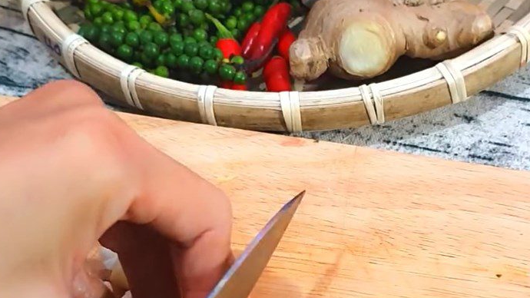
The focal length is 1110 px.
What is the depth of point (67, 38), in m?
0.469
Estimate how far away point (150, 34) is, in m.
0.485
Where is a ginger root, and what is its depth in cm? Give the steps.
Pixel: (385, 28)
Edges: (291, 46), (480, 8)
Apparent size = sqrt((480 - 291)**2 + (46 - 8)**2) = 193 px
Physical size ~ 8.1 cm
Distance from the camera = focal length * physical size / apparent size = 1110 * 8.1 / 193 = 46.6 cm
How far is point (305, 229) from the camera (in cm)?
39.5
